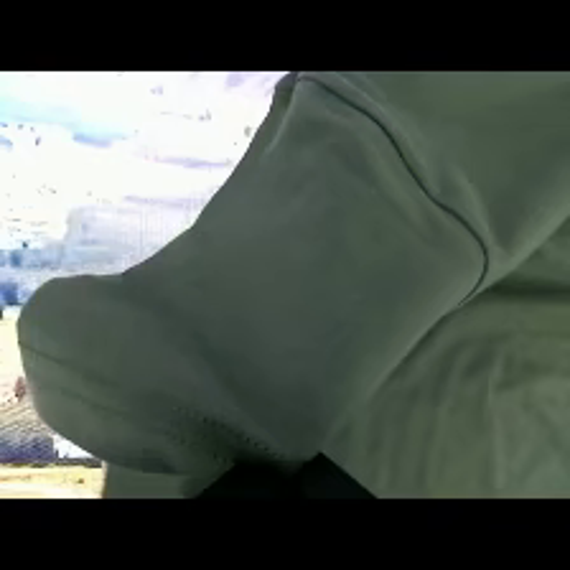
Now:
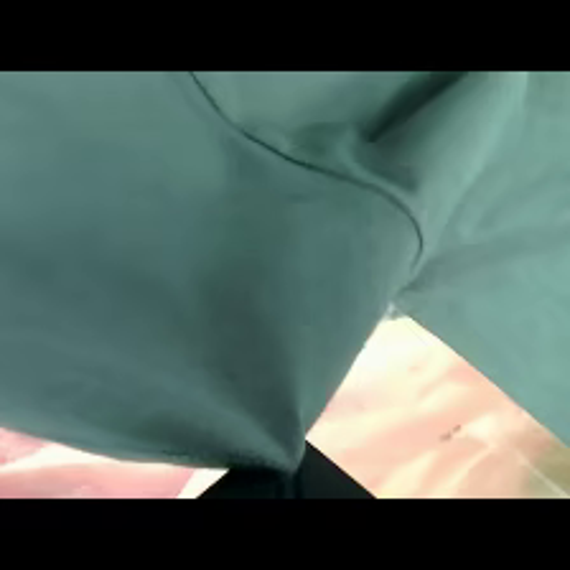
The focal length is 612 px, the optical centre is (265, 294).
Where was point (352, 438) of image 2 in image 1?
out of view
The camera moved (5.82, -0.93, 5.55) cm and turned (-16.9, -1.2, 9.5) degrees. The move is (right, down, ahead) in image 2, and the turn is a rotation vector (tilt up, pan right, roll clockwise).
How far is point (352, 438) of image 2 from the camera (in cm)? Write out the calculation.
Same point in image 1: out of view, so can't triangulate
Depth ~ 34.4 cm
